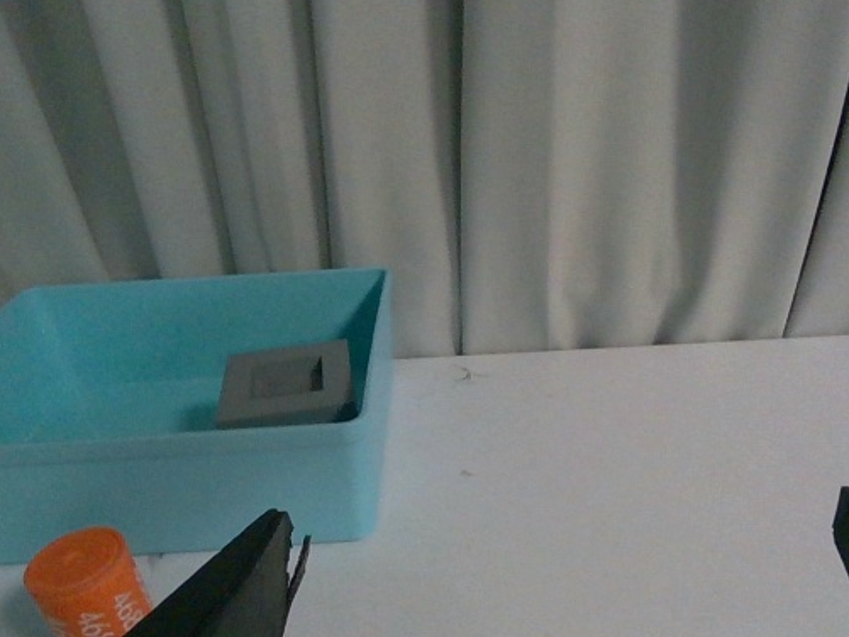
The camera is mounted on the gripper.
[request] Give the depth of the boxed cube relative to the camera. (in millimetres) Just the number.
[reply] 471
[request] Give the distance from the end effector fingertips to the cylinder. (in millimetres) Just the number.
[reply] 313
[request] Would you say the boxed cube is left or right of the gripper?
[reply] left
